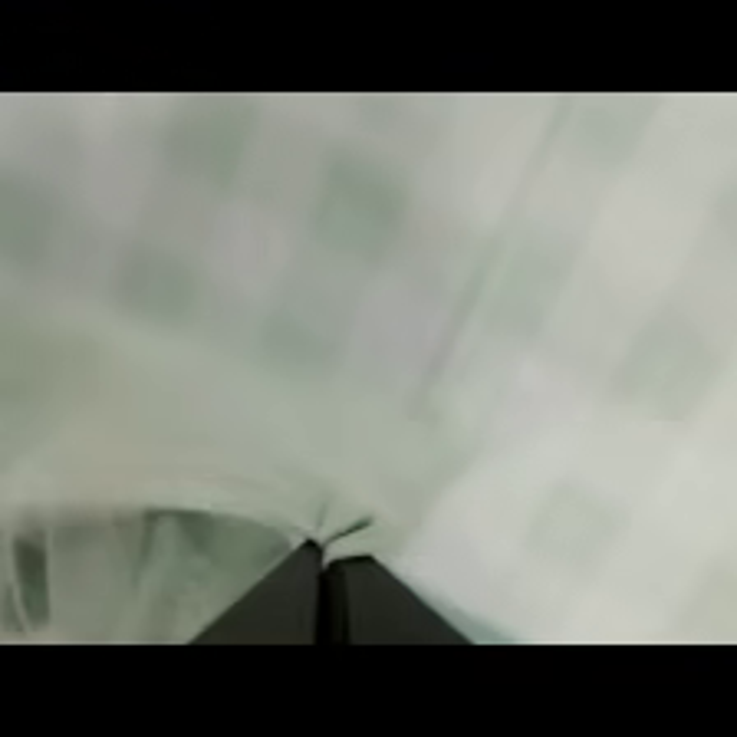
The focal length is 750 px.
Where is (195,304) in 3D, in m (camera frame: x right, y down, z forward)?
(-0.061, -0.053, 0.374)

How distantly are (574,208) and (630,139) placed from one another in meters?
0.034

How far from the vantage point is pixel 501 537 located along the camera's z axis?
0.367 meters

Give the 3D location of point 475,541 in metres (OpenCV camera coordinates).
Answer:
(0.076, 0.064, 0.370)

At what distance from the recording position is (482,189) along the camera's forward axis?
0.332 metres

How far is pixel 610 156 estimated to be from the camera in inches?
12.41

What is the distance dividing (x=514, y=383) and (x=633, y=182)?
0.098 m

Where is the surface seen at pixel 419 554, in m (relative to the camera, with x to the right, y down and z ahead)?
(0.049, 0.071, 0.373)

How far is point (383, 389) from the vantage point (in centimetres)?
36.5

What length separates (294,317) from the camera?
0.366m

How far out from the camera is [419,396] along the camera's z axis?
36.2cm

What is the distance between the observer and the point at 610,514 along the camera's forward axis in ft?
1.162

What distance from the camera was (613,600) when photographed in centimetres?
36.1

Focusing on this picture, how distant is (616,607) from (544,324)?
14.1 centimetres

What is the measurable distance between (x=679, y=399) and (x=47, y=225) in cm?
31.6

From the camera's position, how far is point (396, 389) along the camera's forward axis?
36.3 centimetres

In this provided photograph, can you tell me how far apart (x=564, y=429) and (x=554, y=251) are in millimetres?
82
